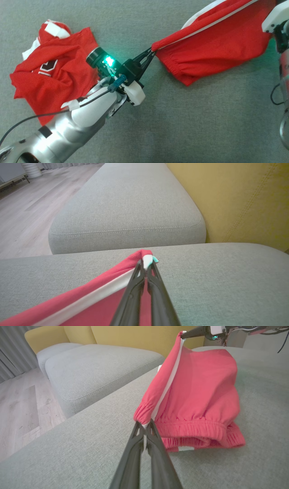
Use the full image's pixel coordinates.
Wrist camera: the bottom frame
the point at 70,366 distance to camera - 59 centimeters
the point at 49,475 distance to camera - 15 centimeters
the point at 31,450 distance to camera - 20 centimeters
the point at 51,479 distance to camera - 15 centimeters
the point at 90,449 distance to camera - 17 centimeters
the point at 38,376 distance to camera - 178 centimeters
